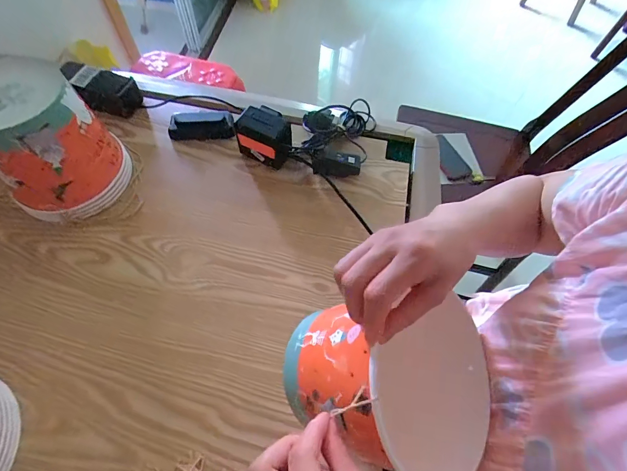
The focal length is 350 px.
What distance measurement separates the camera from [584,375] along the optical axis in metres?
0.244

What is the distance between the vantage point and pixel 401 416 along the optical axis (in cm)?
30.3

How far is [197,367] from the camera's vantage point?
415mm

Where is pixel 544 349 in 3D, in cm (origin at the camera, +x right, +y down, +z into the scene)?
(18.3, 9.1, 27.6)

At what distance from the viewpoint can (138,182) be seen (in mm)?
538

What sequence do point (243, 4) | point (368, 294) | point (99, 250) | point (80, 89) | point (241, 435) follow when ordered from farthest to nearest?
point (243, 4), point (80, 89), point (99, 250), point (241, 435), point (368, 294)

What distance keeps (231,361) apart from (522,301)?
12.65 inches

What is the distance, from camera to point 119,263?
1.558 ft

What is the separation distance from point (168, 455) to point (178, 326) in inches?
5.45

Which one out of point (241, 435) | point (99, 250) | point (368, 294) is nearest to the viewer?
point (368, 294)

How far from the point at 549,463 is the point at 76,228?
0.595 meters

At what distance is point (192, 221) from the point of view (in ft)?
1.690

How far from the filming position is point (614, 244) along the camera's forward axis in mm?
249

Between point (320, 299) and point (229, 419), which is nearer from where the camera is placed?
point (229, 419)

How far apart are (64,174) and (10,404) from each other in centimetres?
27.3

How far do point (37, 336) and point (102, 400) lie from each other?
120 millimetres

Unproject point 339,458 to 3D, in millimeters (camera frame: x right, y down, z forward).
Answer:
(16, 143, 224)

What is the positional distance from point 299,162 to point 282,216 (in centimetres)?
9.2

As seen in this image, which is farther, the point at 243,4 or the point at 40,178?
the point at 243,4

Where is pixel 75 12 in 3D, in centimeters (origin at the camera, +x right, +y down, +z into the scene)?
(-81.4, -76.2, 118.7)

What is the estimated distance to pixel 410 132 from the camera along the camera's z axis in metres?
0.625

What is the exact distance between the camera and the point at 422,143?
0.617 m
